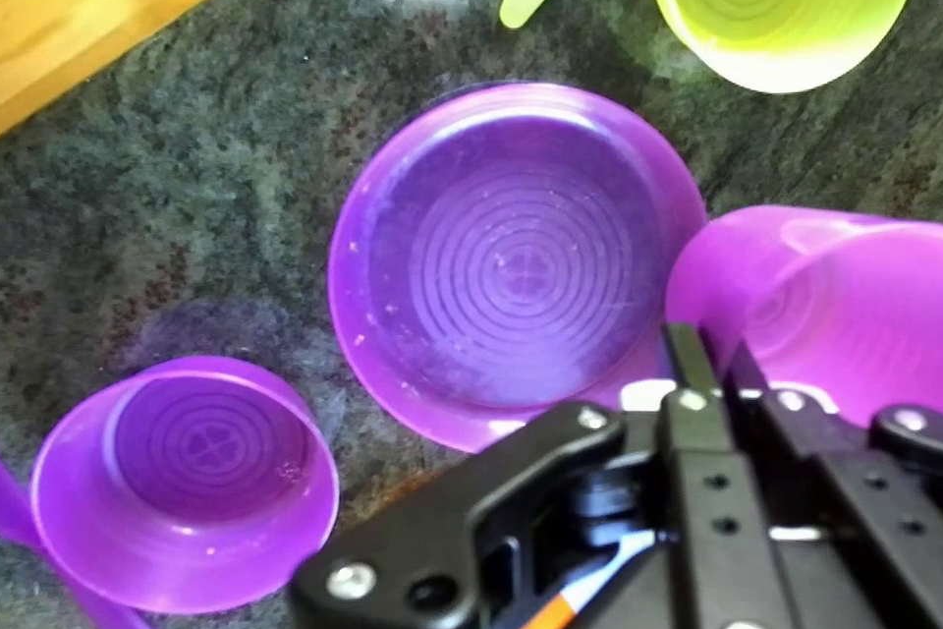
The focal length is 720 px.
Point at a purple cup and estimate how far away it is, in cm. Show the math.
Pixel: (187, 473)
Edge pixels: (132, 378), (236, 606)
Apparent size = √((236 - 132)² + (606 - 378)²) = 251 px
True size ≈ 11.5 cm
Distance = focal length · true size / apparent size = 720 · 11.5 / 251 = 33.0 cm
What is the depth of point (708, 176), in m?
0.373
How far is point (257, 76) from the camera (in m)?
0.306
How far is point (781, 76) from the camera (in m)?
0.323
